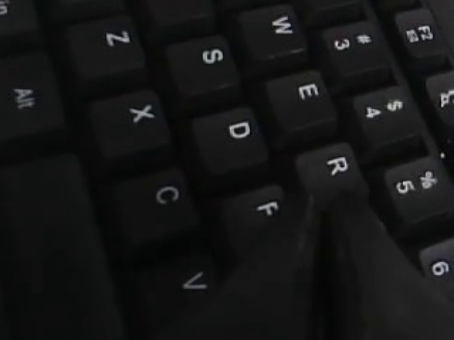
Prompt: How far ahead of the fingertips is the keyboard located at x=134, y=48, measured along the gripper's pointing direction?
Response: around 48 mm

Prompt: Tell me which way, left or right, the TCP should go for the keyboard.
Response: left

